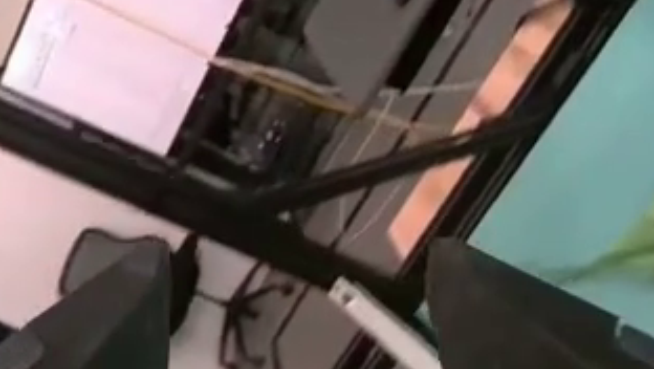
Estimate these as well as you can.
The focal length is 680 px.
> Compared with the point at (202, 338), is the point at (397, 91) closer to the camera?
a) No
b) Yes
b
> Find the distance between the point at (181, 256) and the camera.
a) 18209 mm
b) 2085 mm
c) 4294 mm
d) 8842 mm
c
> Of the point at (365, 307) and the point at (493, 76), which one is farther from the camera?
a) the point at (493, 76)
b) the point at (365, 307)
a
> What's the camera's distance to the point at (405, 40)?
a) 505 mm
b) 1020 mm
b
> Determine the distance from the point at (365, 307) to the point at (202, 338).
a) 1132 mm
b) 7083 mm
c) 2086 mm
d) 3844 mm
d
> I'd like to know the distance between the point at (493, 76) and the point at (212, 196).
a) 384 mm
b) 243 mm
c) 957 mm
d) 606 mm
a
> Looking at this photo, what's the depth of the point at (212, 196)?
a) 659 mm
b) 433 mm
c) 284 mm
a
